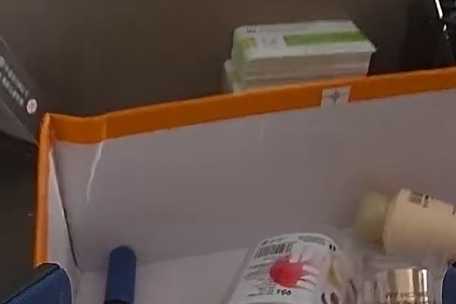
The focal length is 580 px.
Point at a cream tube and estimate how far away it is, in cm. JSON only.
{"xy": [405, 223], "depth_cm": 29.9}
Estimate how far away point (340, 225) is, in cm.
33.6
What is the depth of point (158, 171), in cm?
27.9
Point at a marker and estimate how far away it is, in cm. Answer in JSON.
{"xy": [123, 261], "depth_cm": 29.6}
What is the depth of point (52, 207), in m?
0.23
